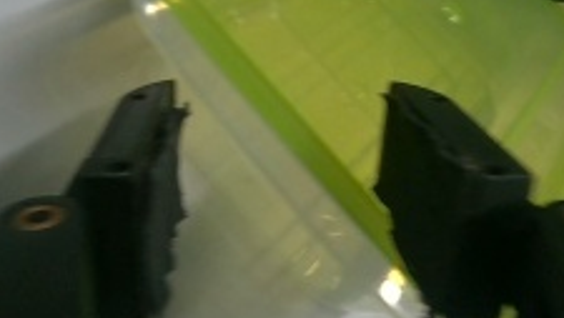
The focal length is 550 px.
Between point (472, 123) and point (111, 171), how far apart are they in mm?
57

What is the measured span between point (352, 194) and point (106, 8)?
0.095 metres

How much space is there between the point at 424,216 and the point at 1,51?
4.25 inches

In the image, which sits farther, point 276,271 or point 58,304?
point 276,271

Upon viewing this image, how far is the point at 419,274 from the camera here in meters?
0.091

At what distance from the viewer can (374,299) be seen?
0.501 feet

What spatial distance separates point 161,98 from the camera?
9.7 centimetres

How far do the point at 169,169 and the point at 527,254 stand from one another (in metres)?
0.054

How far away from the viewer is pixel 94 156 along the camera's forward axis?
0.251ft

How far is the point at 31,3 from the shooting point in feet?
0.457

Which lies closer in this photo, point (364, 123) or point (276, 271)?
point (276, 271)

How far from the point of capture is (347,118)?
0.171 metres

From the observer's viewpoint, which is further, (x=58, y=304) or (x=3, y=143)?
(x=3, y=143)

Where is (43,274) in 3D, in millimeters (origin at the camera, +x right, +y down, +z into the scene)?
(-27, 13, 60)

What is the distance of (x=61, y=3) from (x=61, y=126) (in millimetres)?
39

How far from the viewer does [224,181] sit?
0.146 meters

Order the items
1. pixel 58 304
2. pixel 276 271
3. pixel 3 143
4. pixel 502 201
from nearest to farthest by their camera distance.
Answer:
pixel 58 304
pixel 502 201
pixel 3 143
pixel 276 271

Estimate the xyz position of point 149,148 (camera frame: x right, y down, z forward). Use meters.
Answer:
(-0.020, -0.002, 0.081)

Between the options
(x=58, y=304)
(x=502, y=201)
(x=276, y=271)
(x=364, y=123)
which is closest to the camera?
(x=58, y=304)

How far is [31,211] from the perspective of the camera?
70 millimetres

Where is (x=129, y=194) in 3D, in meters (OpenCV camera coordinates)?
(-0.020, 0.005, 0.072)

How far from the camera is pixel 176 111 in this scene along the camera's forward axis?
9.9 centimetres

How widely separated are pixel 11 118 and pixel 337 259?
0.092 meters
